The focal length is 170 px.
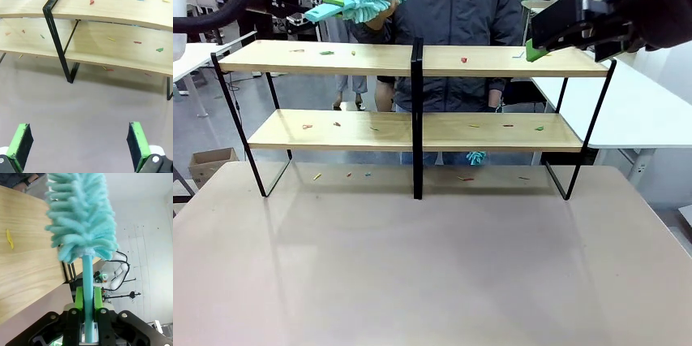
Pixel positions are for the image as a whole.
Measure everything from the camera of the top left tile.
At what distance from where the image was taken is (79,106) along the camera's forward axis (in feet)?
2.11

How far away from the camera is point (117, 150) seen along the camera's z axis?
0.55 meters

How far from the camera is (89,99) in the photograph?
65.4cm

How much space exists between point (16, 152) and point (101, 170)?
491mm

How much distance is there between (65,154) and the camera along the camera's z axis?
1.841 feet

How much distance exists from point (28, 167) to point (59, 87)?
339mm

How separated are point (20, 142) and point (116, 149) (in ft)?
1.63

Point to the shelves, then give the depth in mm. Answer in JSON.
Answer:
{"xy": [114, 6], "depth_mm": 389}

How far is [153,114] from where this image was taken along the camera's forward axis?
0.60 meters

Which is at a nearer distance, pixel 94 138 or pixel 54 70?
pixel 94 138

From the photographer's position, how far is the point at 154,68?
19.79 inches

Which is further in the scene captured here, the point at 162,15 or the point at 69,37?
the point at 69,37

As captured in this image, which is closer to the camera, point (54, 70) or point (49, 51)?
point (49, 51)

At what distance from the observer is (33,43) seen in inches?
24.06

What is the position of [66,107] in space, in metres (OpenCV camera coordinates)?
(-0.078, 0.082, 0.648)

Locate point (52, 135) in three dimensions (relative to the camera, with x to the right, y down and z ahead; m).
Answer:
(-0.123, 0.181, 0.600)

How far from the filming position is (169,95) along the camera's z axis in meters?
0.62

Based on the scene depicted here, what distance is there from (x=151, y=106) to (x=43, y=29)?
0.52 metres
